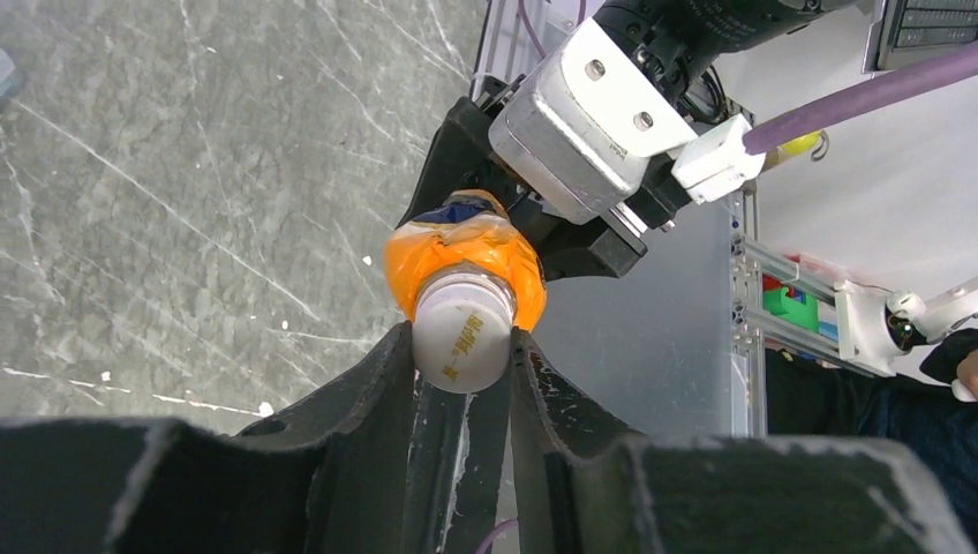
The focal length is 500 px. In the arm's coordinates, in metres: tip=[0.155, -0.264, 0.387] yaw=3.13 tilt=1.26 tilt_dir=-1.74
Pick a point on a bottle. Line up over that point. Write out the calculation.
Bottle: pixel (463, 271)
Where the gripper would land: (467, 338)
Error right in the image ≈ -0.003 m
Error up in the image ≈ 0.020 m
Image right, in the arm's axes = (cos(yaw), sin(yaw)) = (cos(3.13), sin(3.13)) = (-1.000, 0.012)
Image up, in the arm's axes = (-sin(yaw), cos(yaw)) = (-0.012, -1.000)
Move = error right × image right + error up × image up = -0.003 × (-1.000, 0.012) + 0.020 × (-0.012, -1.000) = (0.003, -0.020) m
New position = tip + move = (0.155, -0.264) + (0.003, -0.020) = (0.158, -0.284) m
Length of the move = √(0.003² + (-0.020)²) = 0.02022 m
Already lined up (within 0.02 m)? 0.02022 ≥ 0.02, so no
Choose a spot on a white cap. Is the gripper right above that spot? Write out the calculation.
White cap: pixel (463, 314)
Where the gripper would land: (467, 338)
Error right in the image ≈ -0.007 m
Error up in the image ≈ 0.004 m
Image right, in the arm's axes = (cos(yaw), sin(yaw)) = (cos(3.13), sin(3.13)) = (-1.000, 0.012)
Image up, in the arm's axes = (-sin(yaw), cos(yaw)) = (-0.012, -1.000)
Move = error right × image right + error up × image up = -0.007 × (-1.000, 0.012) + 0.004 × (-0.012, -1.000) = (0.007, -0.004) m
New position = tip + move = (0.155, -0.264) + (0.007, -0.004) = (0.162, -0.268) m
Length of the move = √(0.007² + (-0.004)²) = 0.008 m
Lined up (within 0.02 m)? 0.008 < 0.02, so yes
